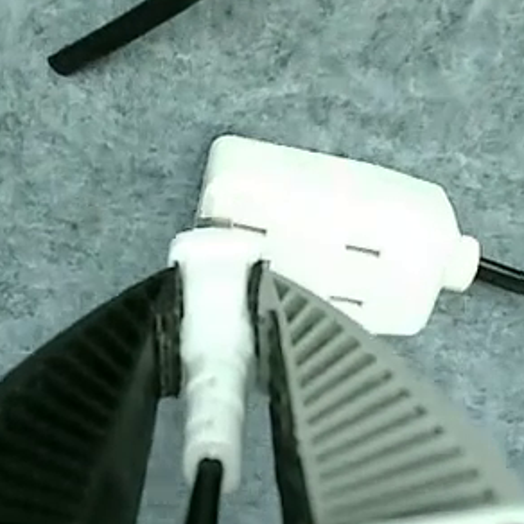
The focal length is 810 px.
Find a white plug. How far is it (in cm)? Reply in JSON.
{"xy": [363, 234], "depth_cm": 15.1}
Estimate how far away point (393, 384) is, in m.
0.10
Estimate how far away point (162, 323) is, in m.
0.12
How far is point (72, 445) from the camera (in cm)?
9.3
